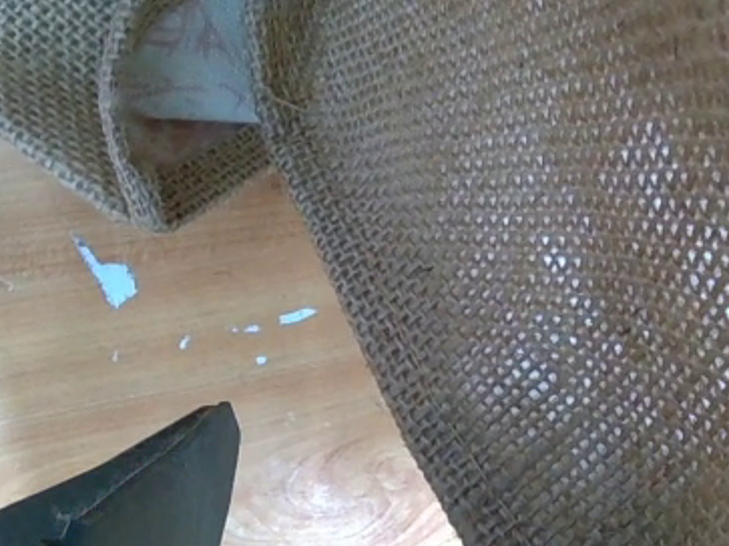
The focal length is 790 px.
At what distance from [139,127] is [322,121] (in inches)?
1.57

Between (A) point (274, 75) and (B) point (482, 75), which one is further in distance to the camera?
(A) point (274, 75)

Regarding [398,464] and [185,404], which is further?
[398,464]

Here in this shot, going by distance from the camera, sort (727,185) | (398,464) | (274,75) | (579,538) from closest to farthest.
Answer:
(727,185) < (579,538) < (274,75) < (398,464)

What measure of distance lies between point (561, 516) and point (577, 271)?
3.0cm

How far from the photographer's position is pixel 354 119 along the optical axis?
0.435 ft

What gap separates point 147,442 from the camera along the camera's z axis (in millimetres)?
125

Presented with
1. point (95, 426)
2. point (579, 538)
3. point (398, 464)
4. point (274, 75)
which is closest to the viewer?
point (579, 538)

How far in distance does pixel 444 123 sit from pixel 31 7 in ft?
0.284

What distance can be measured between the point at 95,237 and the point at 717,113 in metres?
0.135

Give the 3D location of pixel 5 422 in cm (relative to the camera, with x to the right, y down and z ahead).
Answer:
(-7.4, 3.1, 16.6)

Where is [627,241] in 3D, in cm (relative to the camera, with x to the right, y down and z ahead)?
(2.8, -0.3, 8.2)

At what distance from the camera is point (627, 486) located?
8.5 cm

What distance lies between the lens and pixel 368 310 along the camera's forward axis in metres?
0.125

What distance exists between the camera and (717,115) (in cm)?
6.4

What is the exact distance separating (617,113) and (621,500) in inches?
1.68

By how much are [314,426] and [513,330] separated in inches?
3.93

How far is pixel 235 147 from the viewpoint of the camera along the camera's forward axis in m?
0.166

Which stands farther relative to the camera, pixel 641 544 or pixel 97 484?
pixel 97 484

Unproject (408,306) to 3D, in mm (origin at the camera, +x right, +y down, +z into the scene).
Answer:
(7, 5, 118)

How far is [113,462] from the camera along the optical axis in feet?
0.377

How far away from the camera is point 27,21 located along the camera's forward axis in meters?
0.151

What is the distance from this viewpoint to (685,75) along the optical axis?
67 millimetres
